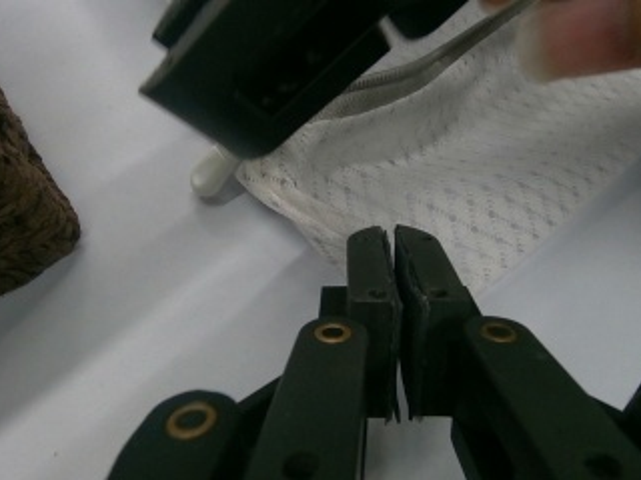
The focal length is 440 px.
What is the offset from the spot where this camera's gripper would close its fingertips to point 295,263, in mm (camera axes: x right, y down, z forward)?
(-22, -1, 3)

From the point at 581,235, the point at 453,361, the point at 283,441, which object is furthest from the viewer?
the point at 581,235

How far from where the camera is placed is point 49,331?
10.8 cm

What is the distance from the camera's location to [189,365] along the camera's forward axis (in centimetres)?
10.4

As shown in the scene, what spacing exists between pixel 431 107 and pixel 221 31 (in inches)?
3.15

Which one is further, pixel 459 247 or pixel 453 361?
pixel 459 247

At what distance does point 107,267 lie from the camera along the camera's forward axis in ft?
0.384

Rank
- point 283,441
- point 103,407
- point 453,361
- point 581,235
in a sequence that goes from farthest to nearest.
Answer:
point 581,235
point 103,407
point 453,361
point 283,441

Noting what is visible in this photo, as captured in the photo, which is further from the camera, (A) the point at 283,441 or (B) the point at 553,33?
(B) the point at 553,33

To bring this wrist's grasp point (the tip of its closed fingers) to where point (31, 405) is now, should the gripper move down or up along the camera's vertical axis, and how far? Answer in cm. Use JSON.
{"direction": "down", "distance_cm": 3.0}

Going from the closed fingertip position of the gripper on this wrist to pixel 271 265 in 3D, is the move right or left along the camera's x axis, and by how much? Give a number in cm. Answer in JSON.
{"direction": "left", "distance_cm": 2.9}

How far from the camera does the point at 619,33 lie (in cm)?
6.2

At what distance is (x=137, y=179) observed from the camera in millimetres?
131

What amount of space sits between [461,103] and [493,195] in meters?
0.035

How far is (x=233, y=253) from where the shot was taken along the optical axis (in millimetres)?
119

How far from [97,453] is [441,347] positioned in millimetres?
79

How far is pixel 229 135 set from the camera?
8.1cm

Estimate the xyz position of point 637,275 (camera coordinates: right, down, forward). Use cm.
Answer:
(8.9, 1.0, 11.6)

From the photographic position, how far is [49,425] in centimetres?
9.8

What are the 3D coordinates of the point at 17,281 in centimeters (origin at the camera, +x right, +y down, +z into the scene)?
(-7.4, 1.0, 10.9)

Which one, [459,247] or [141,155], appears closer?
[459,247]

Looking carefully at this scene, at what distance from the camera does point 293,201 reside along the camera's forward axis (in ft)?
0.362

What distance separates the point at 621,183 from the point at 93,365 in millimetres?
158

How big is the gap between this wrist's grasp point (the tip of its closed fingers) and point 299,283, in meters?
0.021

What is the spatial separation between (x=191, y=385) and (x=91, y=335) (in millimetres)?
28

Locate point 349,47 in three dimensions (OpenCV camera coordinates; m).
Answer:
(0.005, -0.031, 0.070)

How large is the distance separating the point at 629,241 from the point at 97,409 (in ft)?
0.482
